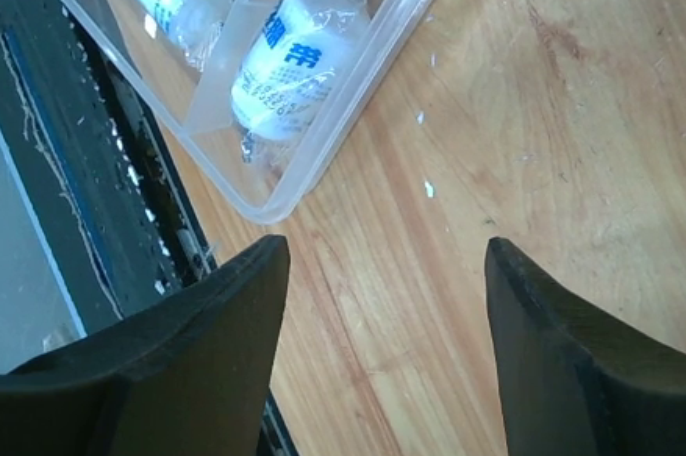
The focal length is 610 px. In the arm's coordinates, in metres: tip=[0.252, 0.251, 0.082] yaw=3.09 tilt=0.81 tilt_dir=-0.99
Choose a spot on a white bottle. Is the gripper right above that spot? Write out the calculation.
White bottle: pixel (188, 3)
Where the gripper would land: (501, 188)
Gap right in the picture ≈ -0.118 m
Gap up in the picture ≈ 0.062 m
Picture right, in the arm's axes = (cos(yaw), sin(yaw)) = (cos(3.09), sin(3.09)) = (-0.999, 0.052)
Picture up, in the arm's axes = (-sin(yaw), cos(yaw)) = (-0.052, -0.999)
Move = gap right × picture right + gap up × picture up = -0.118 × (-0.999, 0.052) + 0.062 × (-0.052, -0.999) = (0.115, -0.068) m
Target = tip + move = (0.252, 0.251) + (0.115, -0.068) = (0.367, 0.183) m
Length of the move = √(0.115² + (-0.068)²) = 0.134 m
Lined up (within 0.02 m)? 0.134 ≥ 0.02, so no
